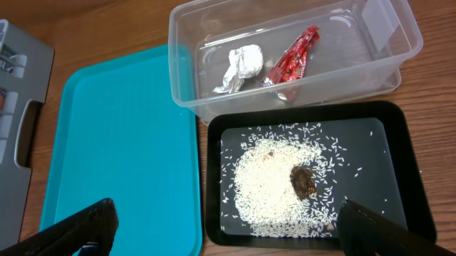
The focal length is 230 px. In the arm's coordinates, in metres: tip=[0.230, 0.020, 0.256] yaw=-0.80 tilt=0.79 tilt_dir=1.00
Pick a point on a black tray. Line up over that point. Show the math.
Black tray: pixel (388, 153)
Going straight down, the gripper lands at: (267, 208)
Error right in the image ~ 0.172 m
Error up in the image ~ 0.074 m
Image right, in the arm's axes = (cos(yaw), sin(yaw)) = (cos(-0.80), sin(-0.80)) = (0.697, -0.717)
Image up, in the arm's axes = (-sin(yaw), cos(yaw)) = (0.717, 0.697)
Move = error right * image right + error up * image up = 0.172 * (0.697, -0.717) + 0.074 * (0.717, 0.697) = (0.173, -0.072) m
Goal = tip + move = (0.230, 0.020) + (0.173, -0.072) = (0.403, -0.052) m
Distance to move = sqrt(0.173**2 + (-0.072)**2) = 0.187 m
Lined up before the move (within 0.02 m)? 0.187 >= 0.02, so no
